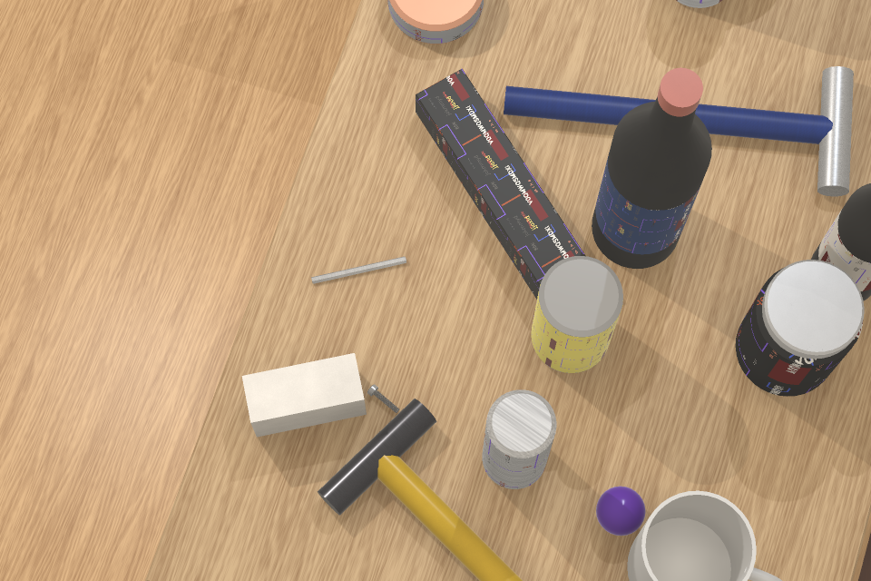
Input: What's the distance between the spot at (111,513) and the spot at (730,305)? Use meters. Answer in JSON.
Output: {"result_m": 1.01}
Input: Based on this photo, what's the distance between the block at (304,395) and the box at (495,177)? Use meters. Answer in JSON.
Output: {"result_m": 0.25}
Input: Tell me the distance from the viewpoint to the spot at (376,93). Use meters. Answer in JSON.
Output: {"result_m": 1.61}
